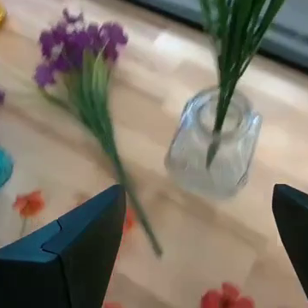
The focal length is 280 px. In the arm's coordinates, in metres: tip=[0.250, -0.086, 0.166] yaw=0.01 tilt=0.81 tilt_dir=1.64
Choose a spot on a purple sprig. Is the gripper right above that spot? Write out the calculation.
Purple sprig: at (83, 59)
Going straight down, the gripper lands at: (202, 251)
Error right in the picture ≈ -0.139 m
Error up in the picture ≈ 0.220 m
Picture right, in the arm's axes = (cos(yaw), sin(yaw)) = (cos(0.01), sin(0.01)) = (1.000, 0.010)
Picture up, in the arm's axes = (-sin(yaw), cos(yaw)) = (-0.010, 1.000)
Move = error right · picture right + error up · picture up = -0.139 · (1.000, 0.010) + 0.220 · (-0.010, 1.000) = (-0.141, 0.219) m
Target = tip + move = (0.250, -0.086) + (-0.141, 0.219) = (0.109, 0.133) m
Length of the move = √((-0.141)² + 0.219²) = 0.260 m
Lined up (within 0.02 m)? 0.260 ≥ 0.02, so no
